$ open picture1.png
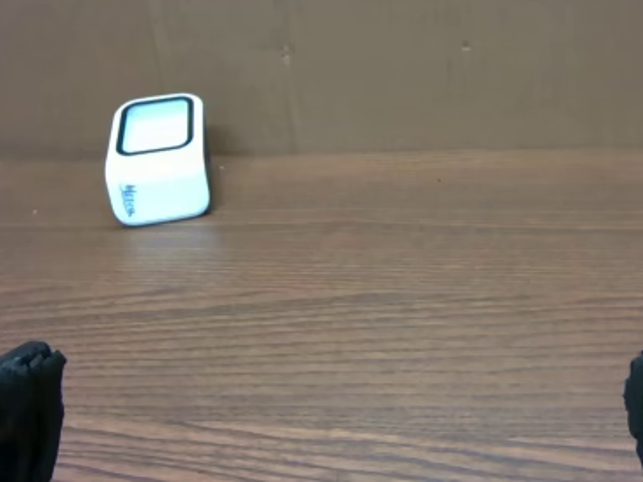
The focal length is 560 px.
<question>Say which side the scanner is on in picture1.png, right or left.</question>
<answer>Left</answer>
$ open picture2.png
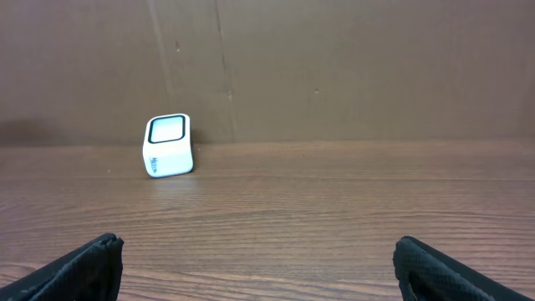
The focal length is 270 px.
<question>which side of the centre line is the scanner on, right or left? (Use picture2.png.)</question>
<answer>Left</answer>
